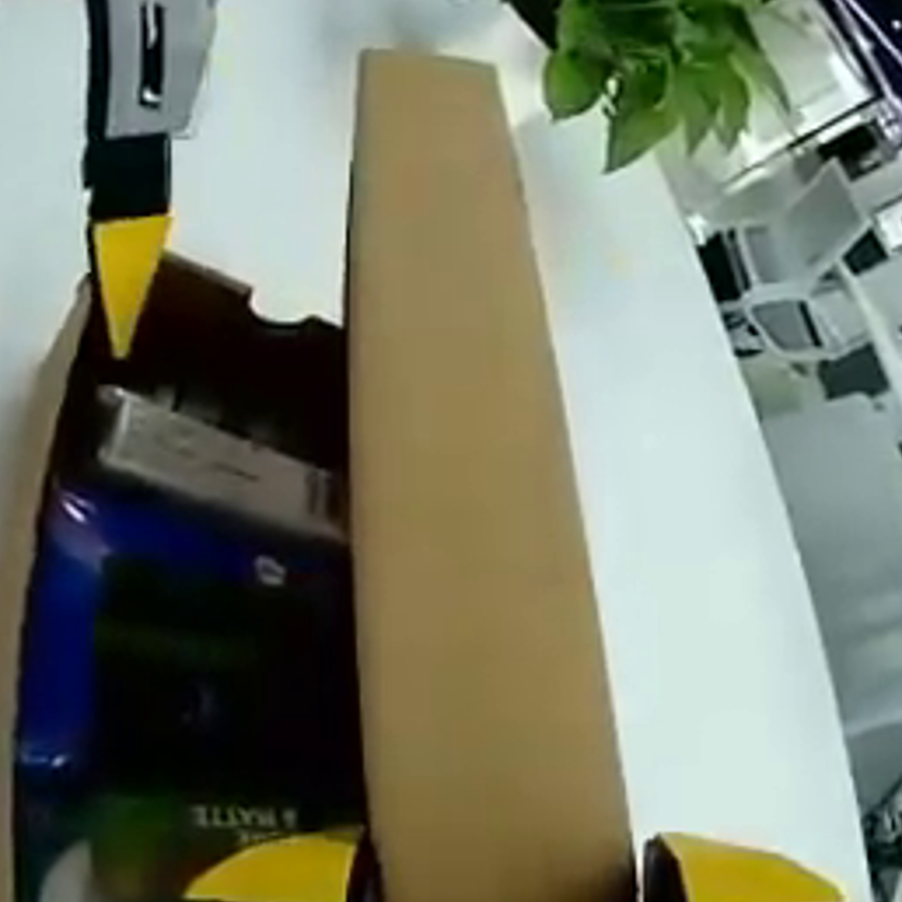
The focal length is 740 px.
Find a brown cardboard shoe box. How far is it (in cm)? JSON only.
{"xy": [494, 784], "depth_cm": 10.8}
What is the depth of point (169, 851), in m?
0.20
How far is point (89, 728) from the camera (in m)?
0.20
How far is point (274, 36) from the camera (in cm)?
48.9
